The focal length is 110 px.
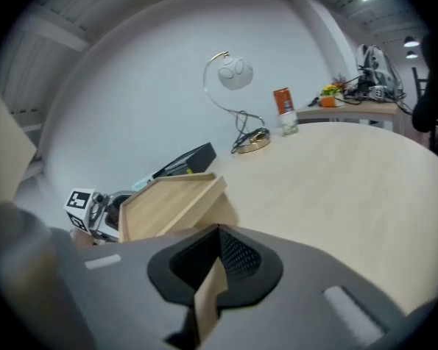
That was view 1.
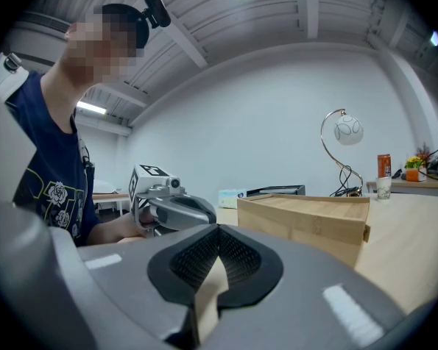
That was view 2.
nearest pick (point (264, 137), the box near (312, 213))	The box near (312, 213).
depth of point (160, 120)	212.2 cm.
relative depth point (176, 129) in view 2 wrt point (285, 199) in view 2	160.3 cm.
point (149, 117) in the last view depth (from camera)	236.7 cm.
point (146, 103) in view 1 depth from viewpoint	91.3 cm.
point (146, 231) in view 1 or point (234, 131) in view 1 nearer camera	Point (146, 231) in view 1.
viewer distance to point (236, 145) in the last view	133.5 cm.
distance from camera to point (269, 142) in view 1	41.2 cm.
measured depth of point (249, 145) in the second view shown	126.3 cm.
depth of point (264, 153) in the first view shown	34.5 cm.
